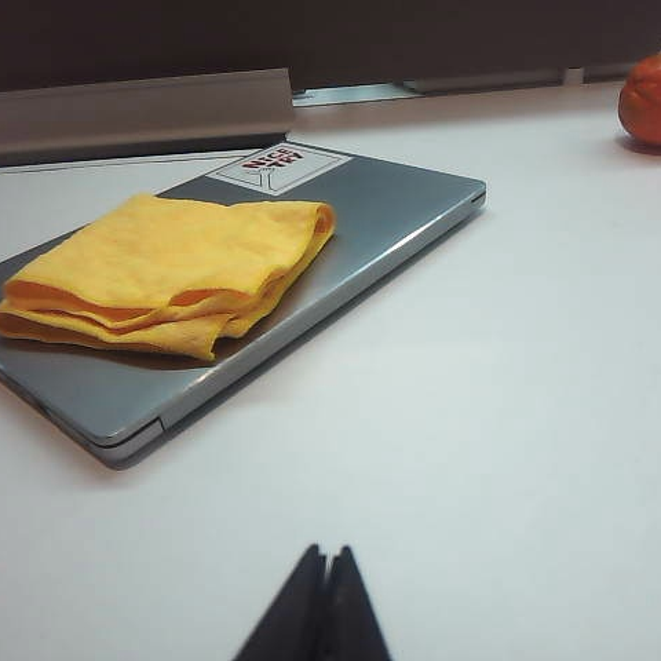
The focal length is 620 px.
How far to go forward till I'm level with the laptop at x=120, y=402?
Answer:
169 millimeters ahead.
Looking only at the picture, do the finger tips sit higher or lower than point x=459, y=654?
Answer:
The finger tips are higher in the picture.
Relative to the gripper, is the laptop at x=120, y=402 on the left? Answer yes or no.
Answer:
yes
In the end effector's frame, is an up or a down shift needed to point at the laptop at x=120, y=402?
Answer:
Move the gripper down.
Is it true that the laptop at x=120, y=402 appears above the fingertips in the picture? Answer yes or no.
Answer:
Yes.
